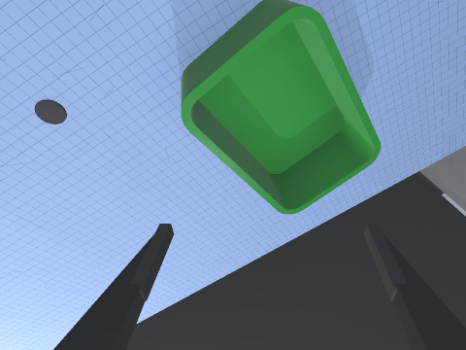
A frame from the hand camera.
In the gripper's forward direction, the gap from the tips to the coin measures 100 mm.
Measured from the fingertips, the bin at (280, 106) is 148 mm away.
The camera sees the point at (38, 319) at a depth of 353 mm.
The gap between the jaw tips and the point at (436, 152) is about 314 mm.
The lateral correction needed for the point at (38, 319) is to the left.
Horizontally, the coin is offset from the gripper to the left.
